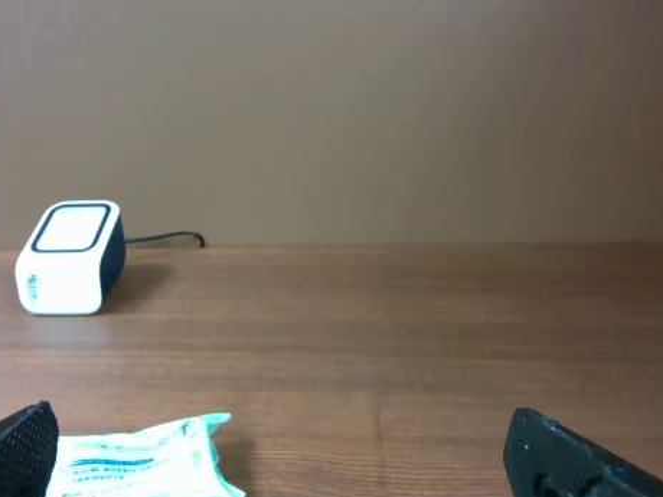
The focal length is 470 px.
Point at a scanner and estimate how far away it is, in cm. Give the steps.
Position in the image: (72, 258)
Endpoints: (18, 257), (124, 257)
Size in pixels = 124 - 18 = 106 px
Actual size ≈ 10.7 cm
Distance = focal length × actual size / size in pixels = 470 × 10.7 / 106 = 47.4 cm
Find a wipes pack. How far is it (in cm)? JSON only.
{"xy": [149, 464], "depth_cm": 27.9}
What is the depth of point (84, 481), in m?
0.263
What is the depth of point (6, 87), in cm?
55.5
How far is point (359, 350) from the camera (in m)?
0.424
